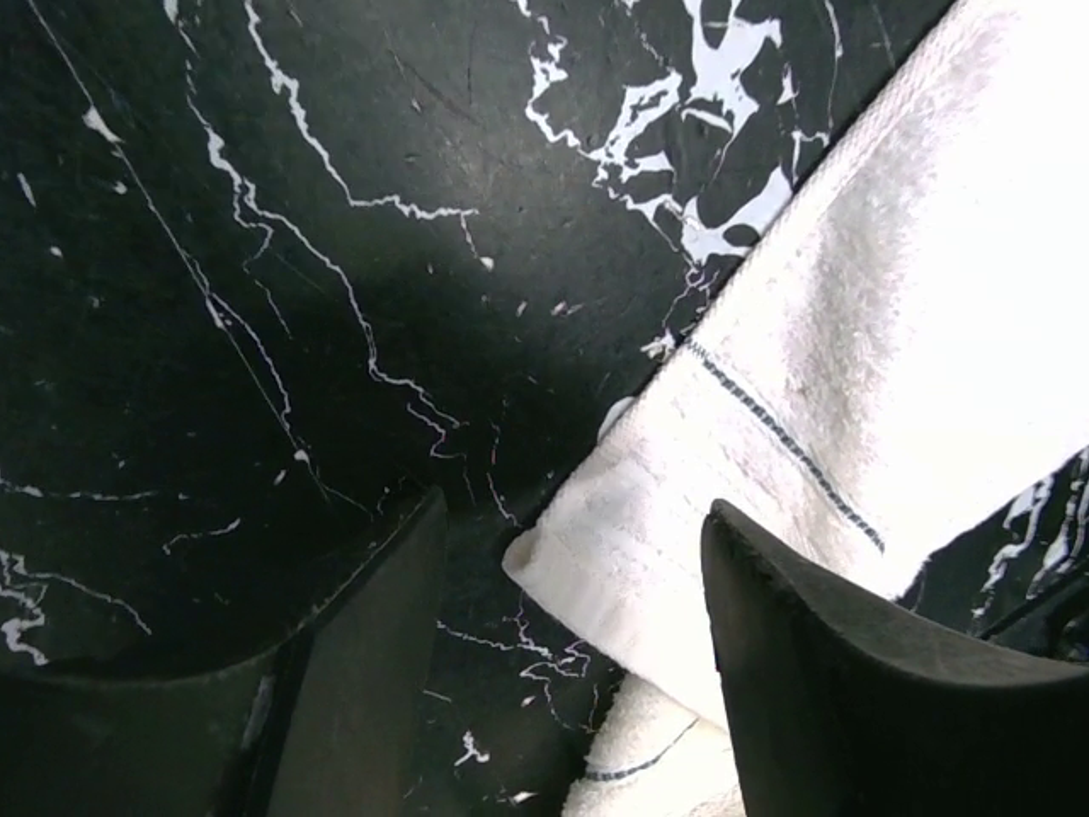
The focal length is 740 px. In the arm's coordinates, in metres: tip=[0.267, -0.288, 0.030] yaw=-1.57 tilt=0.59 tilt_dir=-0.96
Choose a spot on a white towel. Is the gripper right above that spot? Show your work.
White towel: at (1040, 237)
Going straight down, the gripper lands at: (541, 475)
Offset right in the image ≈ 0.136 m
Offset up in the image ≈ 0.035 m
Image right, in the arm's axes = (cos(yaw), sin(yaw)) = (cos(-1.57), sin(-1.57)) = (0.001, -1.000)
Image up, in the arm's axes = (-sin(yaw), cos(yaw)) = (1.000, 0.001)
Move = offset right * image right + offset up * image up = 0.136 * (0.001, -1.000) + 0.035 * (1.000, 0.001) = (0.035, -0.136) m
Goal = tip + move = (0.267, -0.288) + (0.035, -0.136) = (0.302, -0.424) m
Length of the move = sqrt(0.035^2 + (-0.136)^2) = 0.140 m
Lined up (within 0.02 m)? 0.140 >= 0.02, so no
